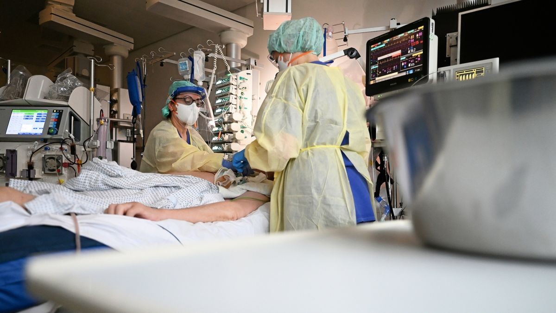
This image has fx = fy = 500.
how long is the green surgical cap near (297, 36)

0.25 meters

